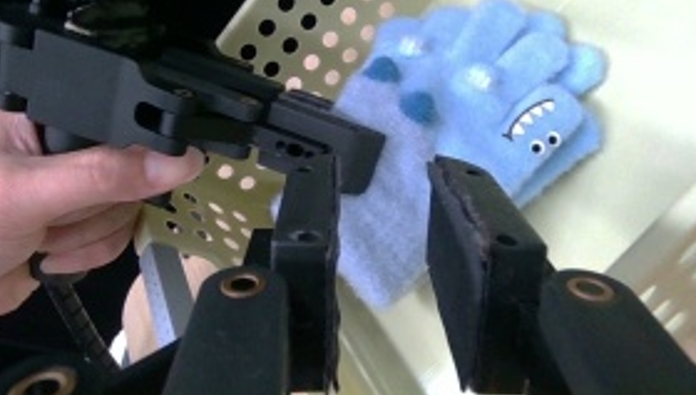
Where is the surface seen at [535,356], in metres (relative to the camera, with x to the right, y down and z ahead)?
(0.024, 0.021, 0.073)

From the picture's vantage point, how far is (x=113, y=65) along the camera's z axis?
6.34 inches

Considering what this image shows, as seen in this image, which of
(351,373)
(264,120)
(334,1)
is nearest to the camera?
(264,120)

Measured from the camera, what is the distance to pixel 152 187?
7.28 inches

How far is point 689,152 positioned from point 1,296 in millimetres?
257

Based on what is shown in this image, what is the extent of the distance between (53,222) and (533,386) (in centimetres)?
18.7

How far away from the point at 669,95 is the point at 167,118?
0.171 metres

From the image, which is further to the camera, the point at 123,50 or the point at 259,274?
the point at 123,50

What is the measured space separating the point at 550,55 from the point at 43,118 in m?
0.182

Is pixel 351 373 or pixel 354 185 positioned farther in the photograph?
pixel 351 373

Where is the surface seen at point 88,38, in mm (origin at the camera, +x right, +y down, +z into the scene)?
(-84, -52, 169)

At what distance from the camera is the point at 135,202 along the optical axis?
0.233 metres

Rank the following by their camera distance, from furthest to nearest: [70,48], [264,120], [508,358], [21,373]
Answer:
[264,120] > [70,48] > [508,358] > [21,373]

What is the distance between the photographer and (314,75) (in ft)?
0.917

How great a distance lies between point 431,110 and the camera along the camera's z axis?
210 millimetres

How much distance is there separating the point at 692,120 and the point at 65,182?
0.689 feet

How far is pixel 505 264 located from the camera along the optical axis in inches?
2.88

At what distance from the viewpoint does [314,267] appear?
0.238 feet

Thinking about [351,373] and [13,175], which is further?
[351,373]

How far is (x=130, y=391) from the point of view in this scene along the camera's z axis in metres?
0.061

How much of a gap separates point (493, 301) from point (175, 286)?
17.8cm

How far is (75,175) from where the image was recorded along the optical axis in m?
0.174

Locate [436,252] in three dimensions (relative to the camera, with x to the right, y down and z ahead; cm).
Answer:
(1.5, 0.9, 9.7)
